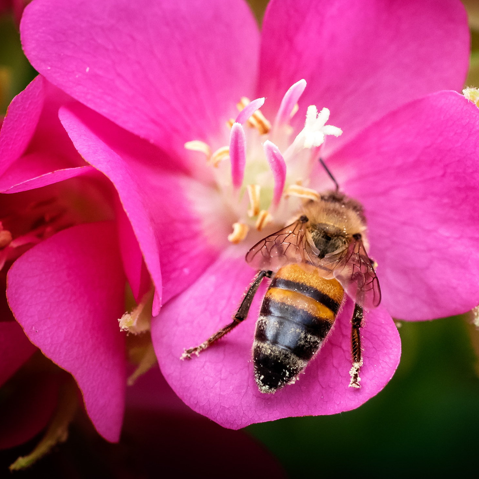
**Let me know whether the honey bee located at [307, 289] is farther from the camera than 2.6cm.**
yep

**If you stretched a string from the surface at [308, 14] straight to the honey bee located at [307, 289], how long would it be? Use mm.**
That's roughly 18mm.

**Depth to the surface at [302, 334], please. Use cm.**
Approximately 5.6cm.

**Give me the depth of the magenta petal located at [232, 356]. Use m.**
Estimated at 0.058m.

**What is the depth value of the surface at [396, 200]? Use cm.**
About 6.3cm from the camera.

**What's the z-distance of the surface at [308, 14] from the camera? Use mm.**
63mm, roughly.

